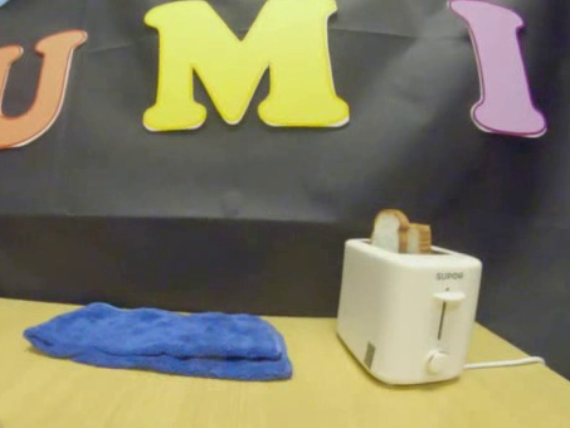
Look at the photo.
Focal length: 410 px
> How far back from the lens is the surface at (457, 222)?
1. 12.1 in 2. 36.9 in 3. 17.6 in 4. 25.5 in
4
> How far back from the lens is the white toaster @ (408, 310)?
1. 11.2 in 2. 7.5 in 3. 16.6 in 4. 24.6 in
3
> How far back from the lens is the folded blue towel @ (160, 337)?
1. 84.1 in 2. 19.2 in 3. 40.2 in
2
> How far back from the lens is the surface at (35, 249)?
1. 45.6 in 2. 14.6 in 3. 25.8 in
3
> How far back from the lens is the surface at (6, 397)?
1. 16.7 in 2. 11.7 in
2
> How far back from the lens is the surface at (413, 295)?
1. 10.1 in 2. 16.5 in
2
